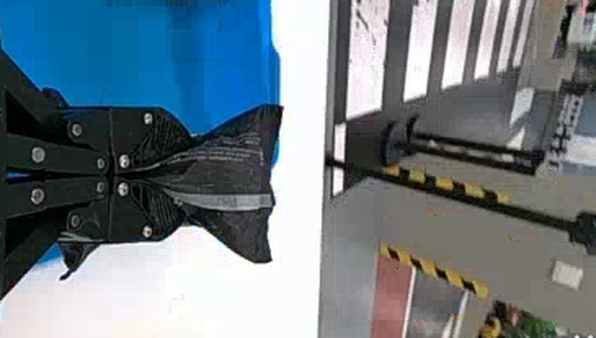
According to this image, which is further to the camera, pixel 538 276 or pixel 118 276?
pixel 538 276

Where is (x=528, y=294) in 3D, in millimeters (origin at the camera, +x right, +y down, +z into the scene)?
(1419, 777, 2128)

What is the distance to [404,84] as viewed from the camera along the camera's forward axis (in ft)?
8.022

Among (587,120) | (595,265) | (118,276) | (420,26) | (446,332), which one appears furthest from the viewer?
(587,120)

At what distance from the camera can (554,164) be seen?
29.143ft

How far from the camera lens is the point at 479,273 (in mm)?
2295

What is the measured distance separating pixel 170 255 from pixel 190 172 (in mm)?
251

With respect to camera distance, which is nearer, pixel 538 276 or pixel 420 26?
pixel 538 276

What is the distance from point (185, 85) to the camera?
13.46 inches

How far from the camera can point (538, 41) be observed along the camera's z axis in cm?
574.1

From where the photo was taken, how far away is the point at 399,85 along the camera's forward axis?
2.396 metres

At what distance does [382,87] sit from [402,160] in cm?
68.0

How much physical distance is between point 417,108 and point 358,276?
4.485 ft

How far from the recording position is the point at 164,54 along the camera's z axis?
320 mm

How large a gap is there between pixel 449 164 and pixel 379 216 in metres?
0.637

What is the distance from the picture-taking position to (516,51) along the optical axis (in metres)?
4.973

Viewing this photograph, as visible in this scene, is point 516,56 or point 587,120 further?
point 587,120

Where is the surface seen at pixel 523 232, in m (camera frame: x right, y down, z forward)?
(1.338, 0.379, 2.059)

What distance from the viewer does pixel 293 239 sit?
541 millimetres

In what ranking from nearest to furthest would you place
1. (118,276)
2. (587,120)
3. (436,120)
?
(118,276) → (436,120) → (587,120)

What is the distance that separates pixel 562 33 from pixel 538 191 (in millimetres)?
6870

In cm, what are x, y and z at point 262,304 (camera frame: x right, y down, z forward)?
(-5.3, 20.1, 52.0)

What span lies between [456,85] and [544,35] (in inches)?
148.33
